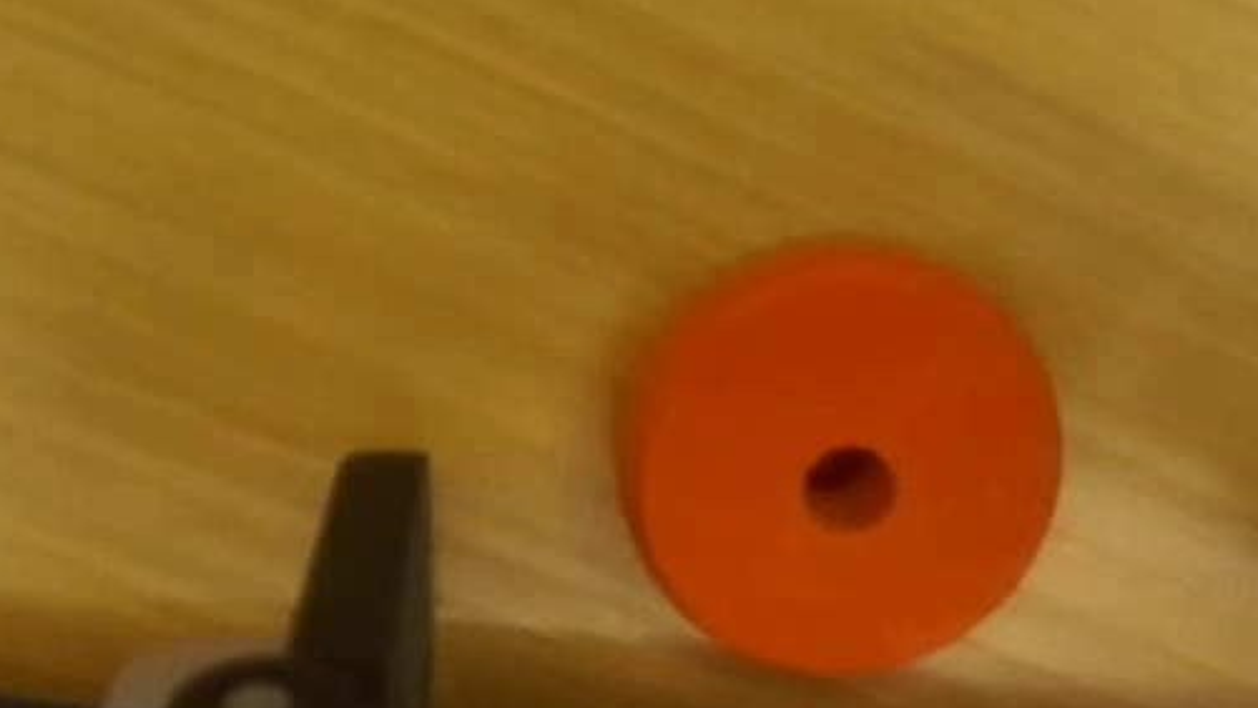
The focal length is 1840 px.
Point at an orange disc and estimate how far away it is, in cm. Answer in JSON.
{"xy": [837, 415], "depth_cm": 14.6}
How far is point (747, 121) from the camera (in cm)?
14.9
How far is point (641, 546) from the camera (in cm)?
15.2
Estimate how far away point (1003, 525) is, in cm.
14.9
